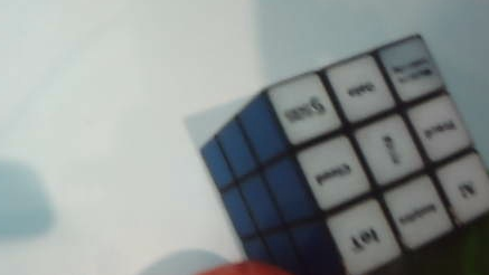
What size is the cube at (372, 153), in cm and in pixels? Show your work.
Physical size ≈ 7.7 cm
Edge pixels: (232, 221), (458, 113)
Size in the image = √((458 - 232)² + (221 - 113)²) = 250 px
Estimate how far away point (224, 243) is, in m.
0.18
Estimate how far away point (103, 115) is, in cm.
18.0
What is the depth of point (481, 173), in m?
0.15
